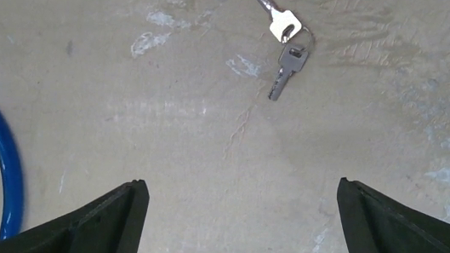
The key at (287, 25) lies roughly 13.9 cm from the fingertips.
